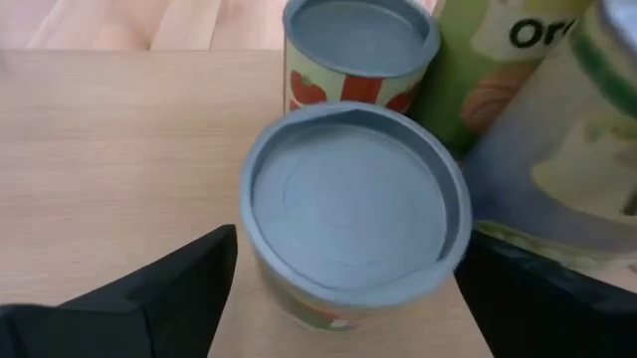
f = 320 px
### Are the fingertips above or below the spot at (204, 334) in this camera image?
Above.

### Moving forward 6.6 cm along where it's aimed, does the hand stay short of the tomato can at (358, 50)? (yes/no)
No.

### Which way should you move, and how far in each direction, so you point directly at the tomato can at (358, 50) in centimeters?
0.7 cm right, then 5.9 cm up.

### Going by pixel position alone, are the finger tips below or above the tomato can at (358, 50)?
Below.

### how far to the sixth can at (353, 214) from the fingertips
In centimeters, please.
2.5 cm.

